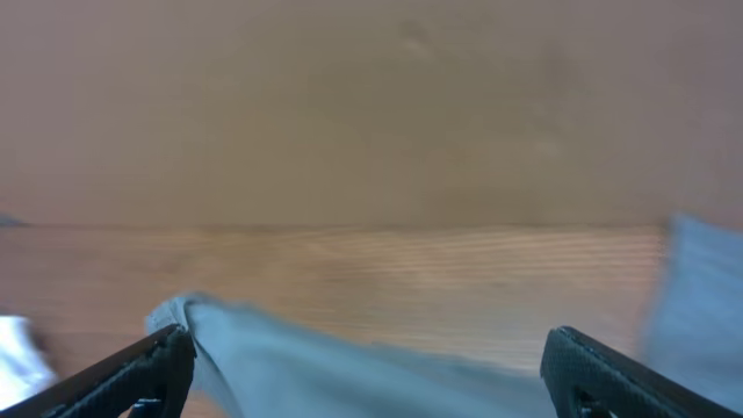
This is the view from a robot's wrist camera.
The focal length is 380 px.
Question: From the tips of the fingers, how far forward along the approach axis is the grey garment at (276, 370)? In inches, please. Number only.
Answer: 7.4

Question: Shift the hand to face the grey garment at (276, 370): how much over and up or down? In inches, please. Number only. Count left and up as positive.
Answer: [+3.5, -8.6]

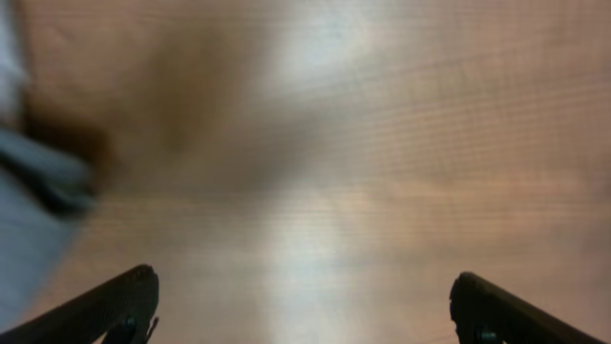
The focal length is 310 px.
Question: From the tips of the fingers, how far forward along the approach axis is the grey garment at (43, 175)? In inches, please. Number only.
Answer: 5.3

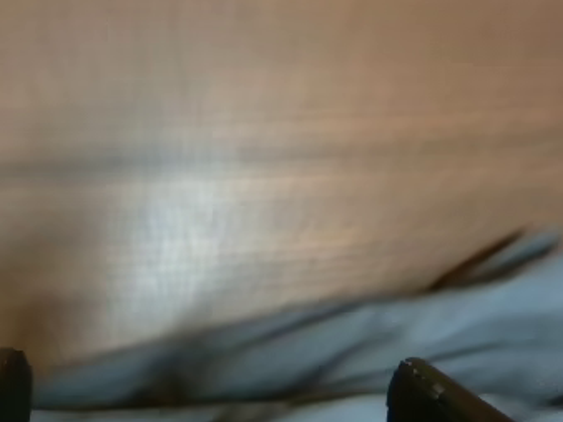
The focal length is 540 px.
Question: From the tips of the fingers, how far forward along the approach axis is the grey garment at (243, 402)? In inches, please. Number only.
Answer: 3.0

